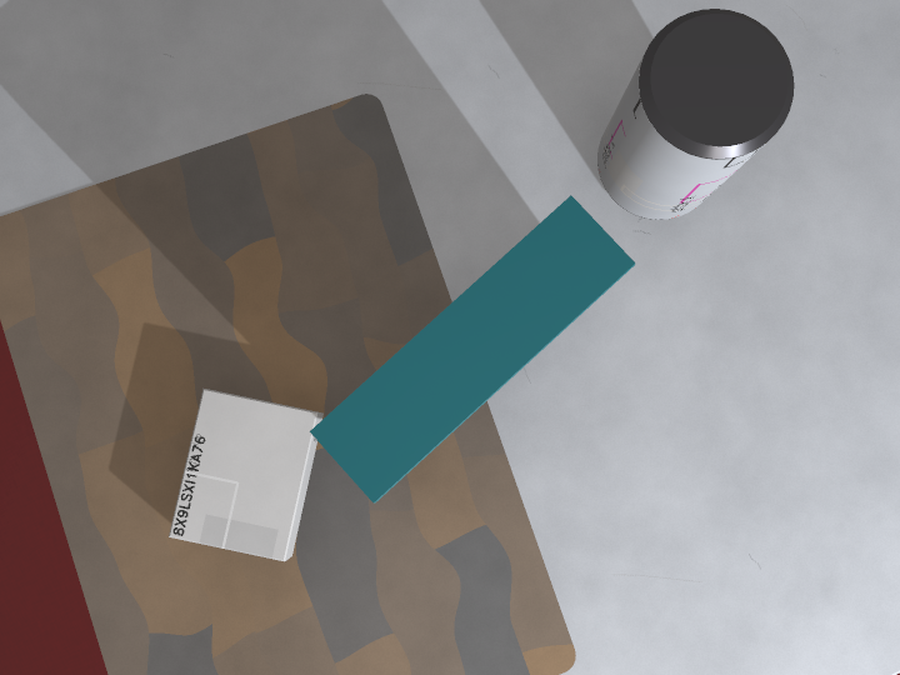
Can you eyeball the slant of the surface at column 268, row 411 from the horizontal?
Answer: 0°
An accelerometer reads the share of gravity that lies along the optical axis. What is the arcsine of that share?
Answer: 84°
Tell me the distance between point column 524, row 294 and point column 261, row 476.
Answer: 17 centimeters
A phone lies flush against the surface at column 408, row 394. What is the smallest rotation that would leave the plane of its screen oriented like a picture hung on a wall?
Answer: 90°
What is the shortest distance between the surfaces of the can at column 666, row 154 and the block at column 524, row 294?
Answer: 4 centimeters
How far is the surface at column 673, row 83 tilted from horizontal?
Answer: 0°
